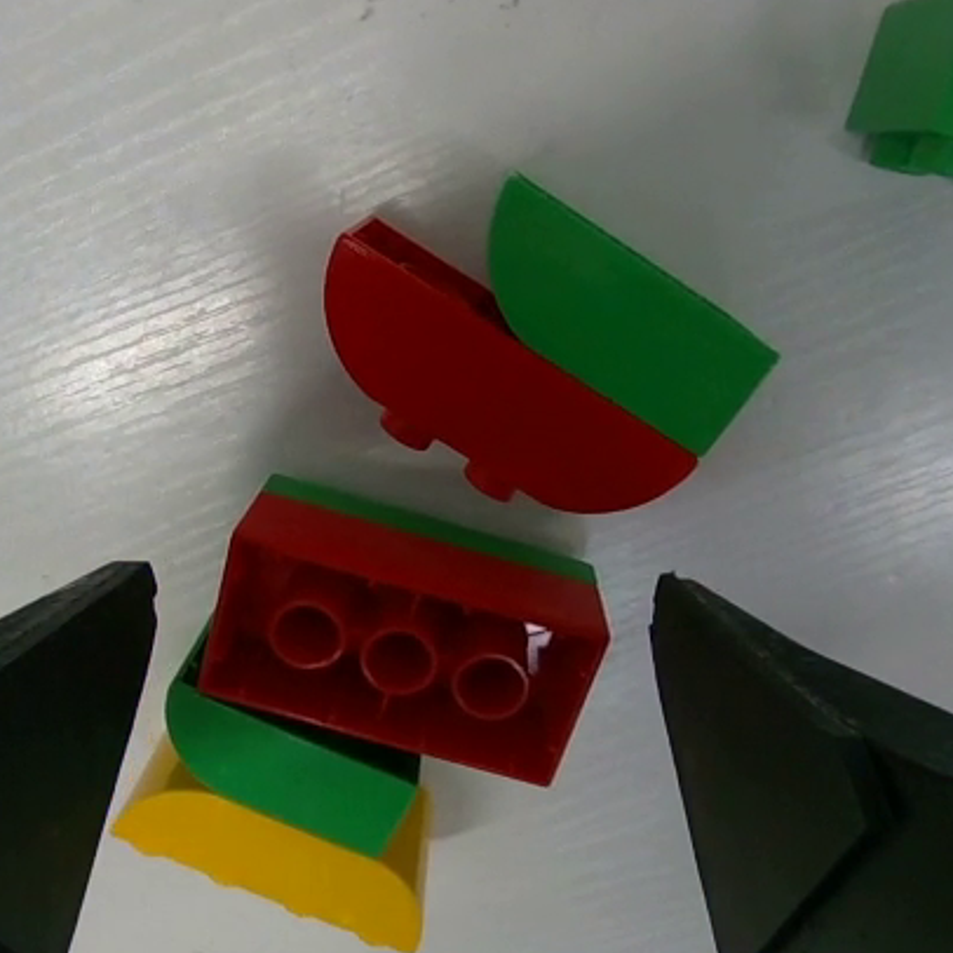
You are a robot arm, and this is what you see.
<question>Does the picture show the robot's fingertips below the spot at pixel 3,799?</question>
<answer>no</answer>
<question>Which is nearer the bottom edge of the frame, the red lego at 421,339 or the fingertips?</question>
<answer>the fingertips</answer>
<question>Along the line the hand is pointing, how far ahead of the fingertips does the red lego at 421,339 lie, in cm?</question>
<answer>about 2.2cm</answer>
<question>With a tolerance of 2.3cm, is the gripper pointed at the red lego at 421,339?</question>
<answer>no</answer>
